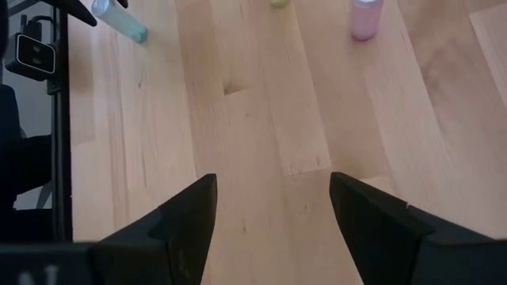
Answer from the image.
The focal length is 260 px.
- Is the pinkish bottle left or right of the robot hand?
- Right.
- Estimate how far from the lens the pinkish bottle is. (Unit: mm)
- 215 mm.
